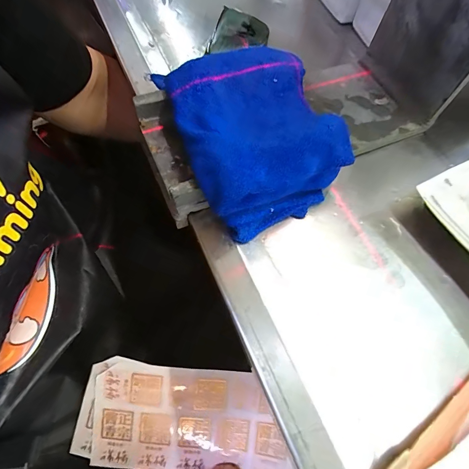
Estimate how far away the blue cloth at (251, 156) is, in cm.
24.0
